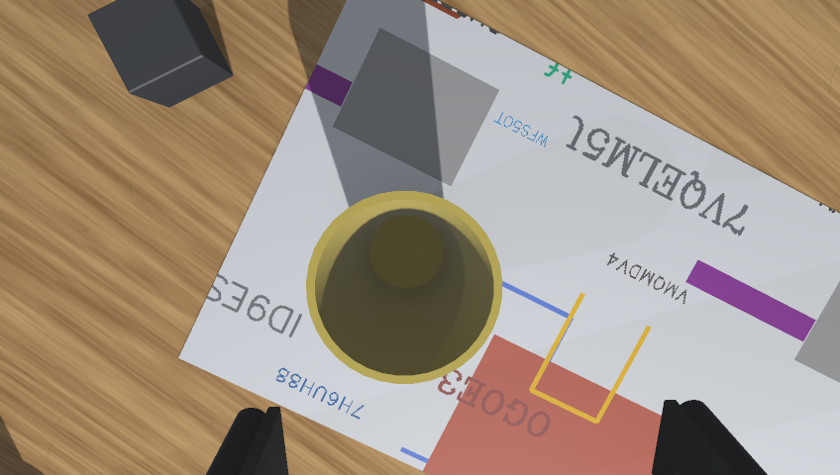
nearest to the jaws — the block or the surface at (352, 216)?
surface at (352, 216)
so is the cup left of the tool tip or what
yes
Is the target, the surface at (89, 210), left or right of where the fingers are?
left
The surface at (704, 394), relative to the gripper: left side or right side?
right
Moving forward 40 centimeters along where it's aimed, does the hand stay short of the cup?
no
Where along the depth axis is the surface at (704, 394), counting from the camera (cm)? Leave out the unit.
28.3
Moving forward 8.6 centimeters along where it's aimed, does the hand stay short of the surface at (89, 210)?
yes
